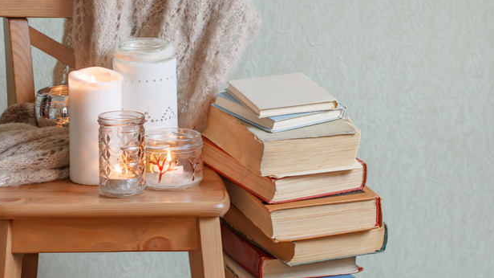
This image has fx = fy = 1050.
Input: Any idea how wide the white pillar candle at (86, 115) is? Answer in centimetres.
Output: About 7.7 centimetres, judging by the image.
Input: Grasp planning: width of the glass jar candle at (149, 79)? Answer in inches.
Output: Around 3.3 inches, I'd say.
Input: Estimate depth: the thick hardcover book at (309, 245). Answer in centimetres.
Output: The thick hardcover book at (309, 245) sits about 159.6 centimetres away.
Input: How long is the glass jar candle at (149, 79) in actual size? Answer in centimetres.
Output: Best guess, 14.2 centimetres.
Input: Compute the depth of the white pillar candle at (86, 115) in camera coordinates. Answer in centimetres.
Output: It's roughly 151.9 centimetres from the lens.
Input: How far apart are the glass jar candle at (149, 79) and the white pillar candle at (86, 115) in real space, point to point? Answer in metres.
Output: Roughly 0.128 metres in a straight line.
